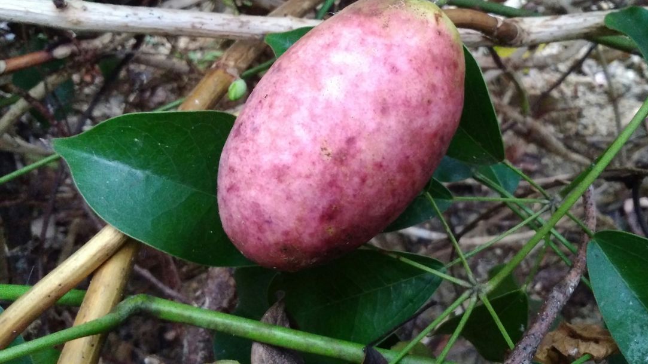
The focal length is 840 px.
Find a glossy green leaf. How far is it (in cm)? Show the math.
Position in the image: (157, 180)
Opposite edges: (90, 130), (252, 264)
Apparent span = sqrt((252 - 90)^2 + (264 - 130)^2) = 210 px
Physical span ≈ 5.8 cm
Depth = focal length * physical span / apparent span = 840 * 5.8 / 210 = 23.2 cm
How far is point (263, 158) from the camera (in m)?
0.21
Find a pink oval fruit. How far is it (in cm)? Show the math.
Position in the image: (342, 132)
Opposite edges: (243, 253), (439, 10)
Apparent span = sqrt((439 - 243)^2 + (253 - 10)^2) = 312 px
Physical span ≈ 7.8 cm
Depth = focal length * physical span / apparent span = 840 * 7.8 / 312 = 21.0 cm
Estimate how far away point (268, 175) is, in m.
0.21
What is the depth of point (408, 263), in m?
0.24
